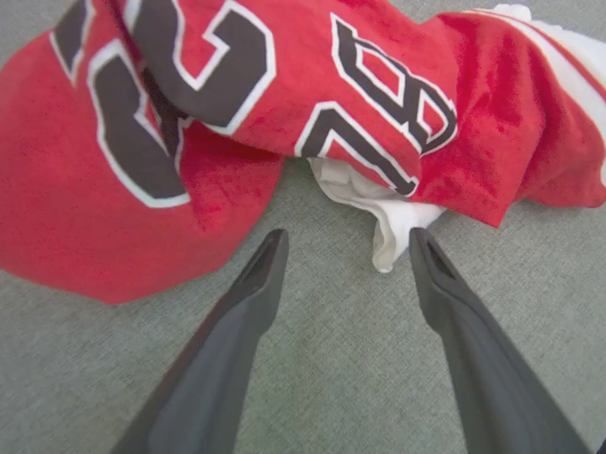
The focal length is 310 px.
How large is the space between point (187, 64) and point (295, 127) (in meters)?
0.032

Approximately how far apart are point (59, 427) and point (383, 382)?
0.133 metres

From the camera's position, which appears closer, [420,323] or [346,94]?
[346,94]

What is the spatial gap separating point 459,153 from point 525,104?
33mm

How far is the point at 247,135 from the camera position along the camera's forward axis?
0.294ft

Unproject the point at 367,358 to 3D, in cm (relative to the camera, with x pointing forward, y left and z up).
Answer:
(14.0, -3.0, -6.0)

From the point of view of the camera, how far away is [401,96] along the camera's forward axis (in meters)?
0.106

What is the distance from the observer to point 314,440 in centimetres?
13.2

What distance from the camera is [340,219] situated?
0.495 ft

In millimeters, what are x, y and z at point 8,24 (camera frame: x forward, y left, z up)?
(174, 165, 113)

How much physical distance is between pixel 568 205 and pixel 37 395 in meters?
0.259

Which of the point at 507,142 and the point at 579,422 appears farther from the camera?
the point at 579,422

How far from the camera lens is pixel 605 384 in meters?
0.148

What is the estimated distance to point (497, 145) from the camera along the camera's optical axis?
0.387ft

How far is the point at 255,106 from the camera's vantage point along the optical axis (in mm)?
86

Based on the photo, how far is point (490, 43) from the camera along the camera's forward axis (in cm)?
12.0

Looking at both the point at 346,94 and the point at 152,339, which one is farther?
the point at 152,339
